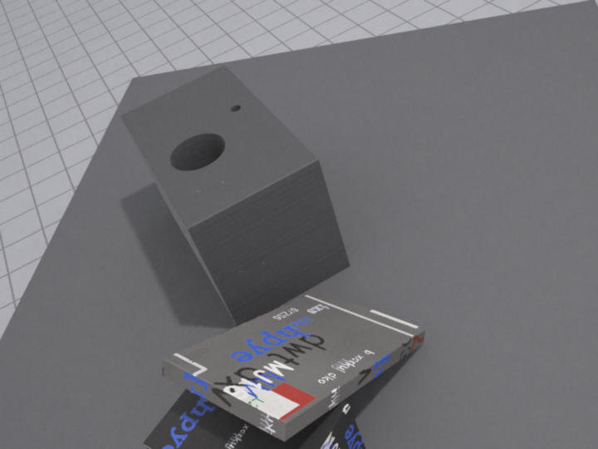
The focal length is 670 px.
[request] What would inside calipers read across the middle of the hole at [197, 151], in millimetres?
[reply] 31 mm.
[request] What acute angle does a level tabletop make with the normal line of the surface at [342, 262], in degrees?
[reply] 0°.
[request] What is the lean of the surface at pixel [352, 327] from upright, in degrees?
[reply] 57°.
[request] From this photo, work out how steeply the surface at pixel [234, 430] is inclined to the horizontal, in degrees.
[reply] 0°.
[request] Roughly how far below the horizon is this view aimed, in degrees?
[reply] 42°.
